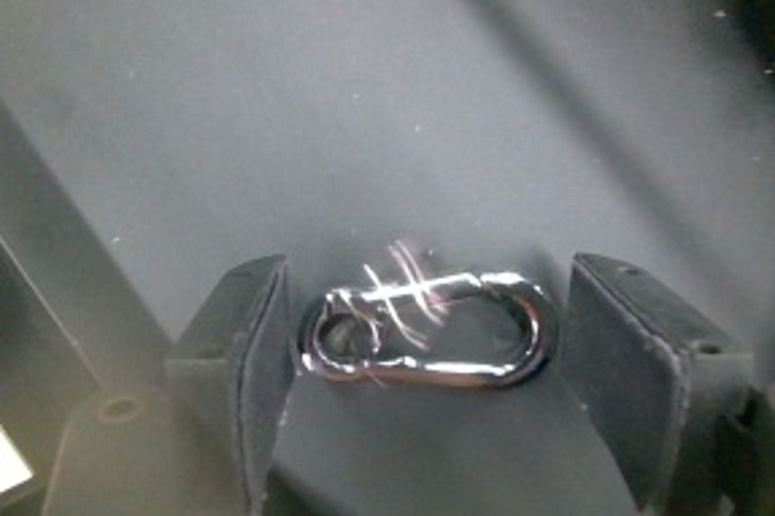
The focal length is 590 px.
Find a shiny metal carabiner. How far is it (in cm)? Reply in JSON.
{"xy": [371, 306], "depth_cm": 9.7}
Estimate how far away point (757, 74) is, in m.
0.115
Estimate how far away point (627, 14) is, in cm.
11.6
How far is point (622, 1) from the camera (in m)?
0.116
